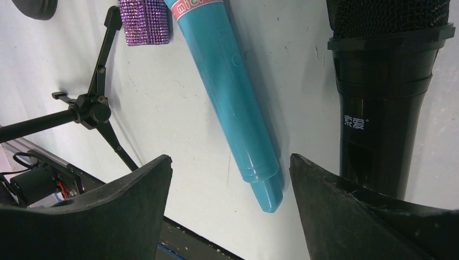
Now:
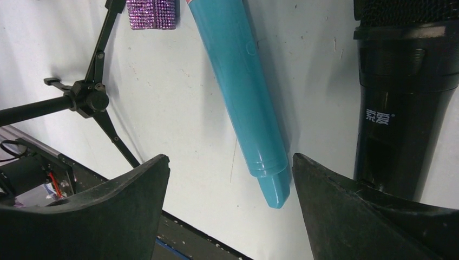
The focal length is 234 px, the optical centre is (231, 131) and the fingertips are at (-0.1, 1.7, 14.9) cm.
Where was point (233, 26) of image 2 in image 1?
[218, 40]
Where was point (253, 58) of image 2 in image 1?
[239, 69]
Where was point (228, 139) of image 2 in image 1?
[223, 146]
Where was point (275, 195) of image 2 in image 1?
[267, 200]
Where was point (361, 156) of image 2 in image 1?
[344, 159]
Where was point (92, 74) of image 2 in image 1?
[95, 88]
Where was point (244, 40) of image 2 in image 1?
[230, 53]
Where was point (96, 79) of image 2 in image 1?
[98, 92]
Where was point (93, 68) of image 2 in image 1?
[95, 82]
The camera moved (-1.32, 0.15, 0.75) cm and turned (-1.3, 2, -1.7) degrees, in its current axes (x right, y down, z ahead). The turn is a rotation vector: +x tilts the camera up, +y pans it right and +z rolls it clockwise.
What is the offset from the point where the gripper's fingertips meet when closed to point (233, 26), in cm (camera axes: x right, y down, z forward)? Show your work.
Match in image 1: (218, 40)
Lens distortion: small
Without the rotation = (218, 40) rotated by (1.3, -2, 1.7) degrees = (212, 33)
Shift in x = 212 - 233 = -21 px
Pixels from centre = 212 - 231 = -19 px
Depth = (focal length × move right - pixels from centre × move ahead) / shift = (234 × (-1.32) - (-19) × 0.75) / (-21) = (-308.88 - (-14.25)) / (-21) = -294.63 / (-21) = 14.0 cm
Right of the camera = (x - centre x) × depth / focal length = (233 - 231) × 14.0 / 234 = 0.1 cm
Down from the camera = (y - centre y) × depth / focal length = (26 - 131) × 14.0 / 234 = -6.3 cm
From the fingertips = (right, down, depth) - fingertips = (0.1, -6.3, 14.0) - (-0.1, 1.7, 14.9) = (0.2, -8.0, -0.9) cm
If I closed now, would that point be between the fingertips? no
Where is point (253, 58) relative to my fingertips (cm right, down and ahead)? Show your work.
Match in image 1: (239, 69)
Lens distortion: small
Without the rotation = (239, 69) rotated by (1.3, -2, 1.7) degrees = (233, 63)
Shift in x = 233 - 253 = -20 px
Pixels from centre = 233 - 231 = 2 px
Depth = (focal length × move right - pixels from centre × move ahead) / shift = (234 × (-1.32) - 2 × 0.75) / (-20) = (-308.88 - 1.5) / (-20) = -310.38 / (-20) = 15.5 cm
Right of the camera = (x - centre x) × depth / focal length = (253 - 231) × 15.5 / 234 = 1.5 cm
Down from the camera = (y - centre y) × depth / focal length = (58 - 131) × 15.5 / 234 = -4.8 cm
From the fingertips = (right, down, depth) - fingertips = (1.5, -4.8, 15.5) - (-0.1, 1.7, 14.9) = (1.6, -6.5, 0.6) cm
If I closed now, would that point be between the fingertips? no
